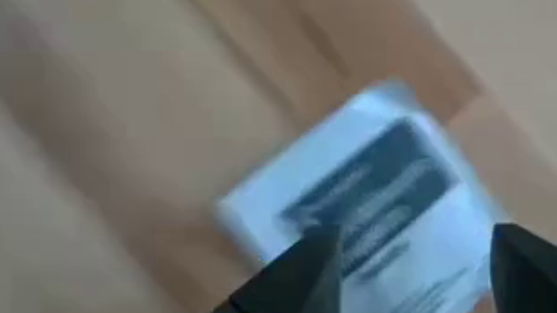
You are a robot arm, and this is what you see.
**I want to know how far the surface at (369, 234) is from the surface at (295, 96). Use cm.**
3.5 cm

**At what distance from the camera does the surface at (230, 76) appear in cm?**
13.4 cm

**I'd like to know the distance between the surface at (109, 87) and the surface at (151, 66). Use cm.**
1.0 cm

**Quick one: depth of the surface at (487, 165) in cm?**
13.6 cm

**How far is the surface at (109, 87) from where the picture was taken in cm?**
13.1 cm

